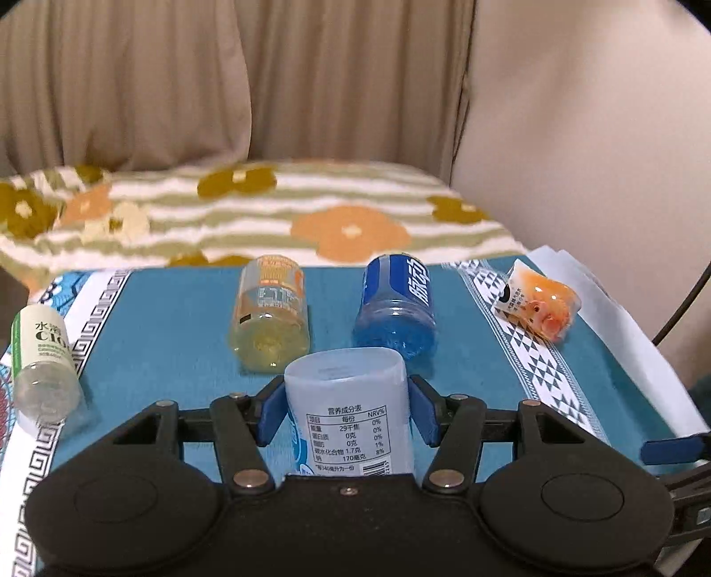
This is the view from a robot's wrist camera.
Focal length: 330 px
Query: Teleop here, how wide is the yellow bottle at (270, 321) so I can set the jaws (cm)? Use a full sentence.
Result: The true width of the yellow bottle at (270, 321) is 5.3 cm.
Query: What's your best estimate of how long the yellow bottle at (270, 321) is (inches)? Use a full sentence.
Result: The span of the yellow bottle at (270, 321) along its longest direction is 3.7 in.
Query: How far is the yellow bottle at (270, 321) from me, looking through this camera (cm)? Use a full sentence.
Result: The yellow bottle at (270, 321) lies at roughly 21.7 cm from the camera.
